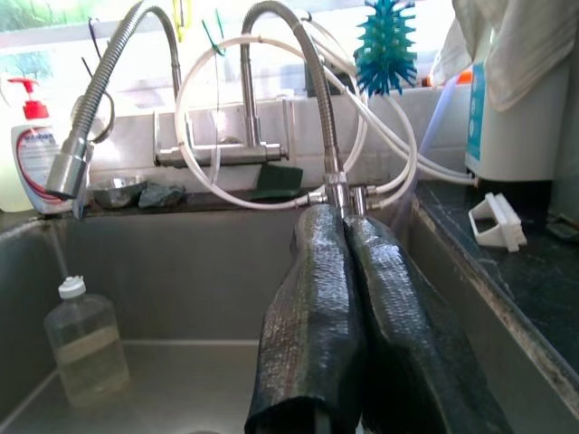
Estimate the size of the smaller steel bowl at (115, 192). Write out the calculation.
Physical size ≈ 7.6 cm
Edges: (94, 197), (145, 187)
Size in the image = √((145 − 94)² + (197 − 187)²) = 52 px
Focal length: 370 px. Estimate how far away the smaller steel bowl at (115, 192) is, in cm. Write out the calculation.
Distance from the camera = focal length × physical size ÷ size in the image = 370 × 7.6 ÷ 52 = 54.1 cm
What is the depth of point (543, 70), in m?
0.325
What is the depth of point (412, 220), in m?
0.426
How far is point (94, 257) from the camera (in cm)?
53.7
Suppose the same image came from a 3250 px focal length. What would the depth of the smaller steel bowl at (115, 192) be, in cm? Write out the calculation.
Distance from the camera = focal length × physical size ÷ size in the image = 3250 × 7.6 ÷ 52 = 475.0 cm
